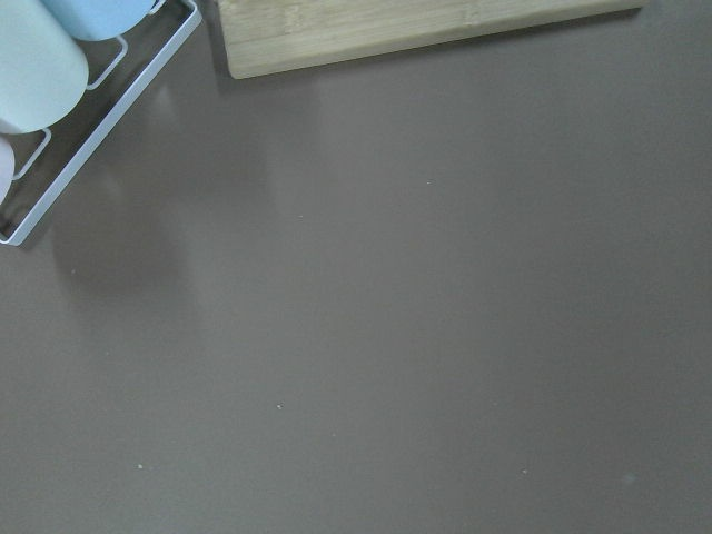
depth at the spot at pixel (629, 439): 385 millimetres
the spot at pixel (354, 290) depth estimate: 390 millimetres
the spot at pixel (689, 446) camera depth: 385 millimetres
